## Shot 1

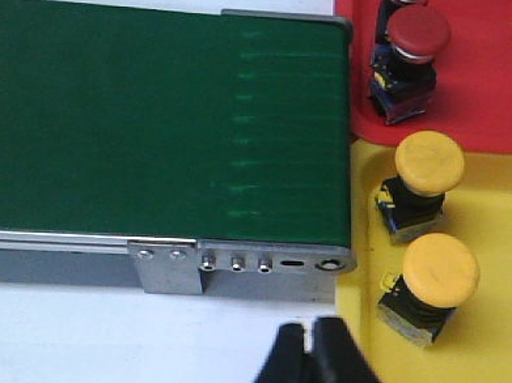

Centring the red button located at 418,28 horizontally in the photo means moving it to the left.
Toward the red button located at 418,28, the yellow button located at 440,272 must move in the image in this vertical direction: up.
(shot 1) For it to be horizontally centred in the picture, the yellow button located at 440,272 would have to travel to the left.
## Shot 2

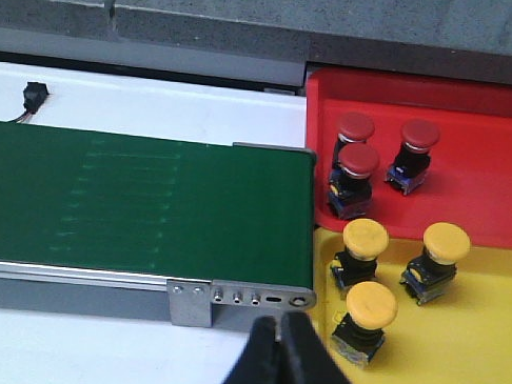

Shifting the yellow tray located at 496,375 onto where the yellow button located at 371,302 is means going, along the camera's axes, 11 centimeters to the left, 7 centimeters up and 5 centimeters back.
